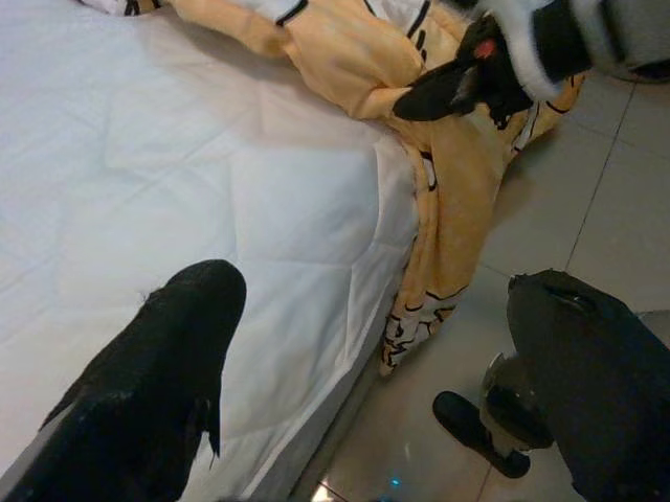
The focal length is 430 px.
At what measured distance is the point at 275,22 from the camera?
326 mm

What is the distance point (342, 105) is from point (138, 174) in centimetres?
16.9

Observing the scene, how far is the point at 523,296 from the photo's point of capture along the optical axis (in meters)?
0.097

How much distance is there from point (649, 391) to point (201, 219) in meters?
0.281

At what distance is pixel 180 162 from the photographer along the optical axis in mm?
322

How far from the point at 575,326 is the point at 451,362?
837 millimetres

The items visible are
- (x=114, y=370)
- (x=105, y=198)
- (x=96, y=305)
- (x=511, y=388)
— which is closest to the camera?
(x=114, y=370)

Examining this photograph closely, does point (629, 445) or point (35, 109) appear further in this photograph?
point (35, 109)

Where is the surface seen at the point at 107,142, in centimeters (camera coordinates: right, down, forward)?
(-18.0, -8.7, 33.1)

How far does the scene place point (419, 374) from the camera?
0.861 m

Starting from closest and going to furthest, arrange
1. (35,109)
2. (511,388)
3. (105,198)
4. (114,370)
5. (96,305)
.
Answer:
(114,370)
(96,305)
(105,198)
(35,109)
(511,388)

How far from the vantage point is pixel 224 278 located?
0.094 metres

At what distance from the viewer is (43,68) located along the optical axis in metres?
0.373

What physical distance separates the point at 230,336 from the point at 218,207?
0.224m

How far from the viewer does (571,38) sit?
228mm

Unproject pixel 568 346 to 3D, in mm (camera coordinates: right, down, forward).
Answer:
(41, 17, 77)

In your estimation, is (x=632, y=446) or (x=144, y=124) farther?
(x=144, y=124)

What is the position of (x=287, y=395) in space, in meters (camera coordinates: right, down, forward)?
(-0.036, 0.099, 0.301)

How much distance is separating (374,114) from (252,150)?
0.106 metres

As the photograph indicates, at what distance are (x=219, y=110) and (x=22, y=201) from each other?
157 millimetres

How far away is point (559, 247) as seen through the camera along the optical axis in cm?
96.0

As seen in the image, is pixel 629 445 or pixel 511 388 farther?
pixel 511 388

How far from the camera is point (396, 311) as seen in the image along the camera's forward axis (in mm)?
527
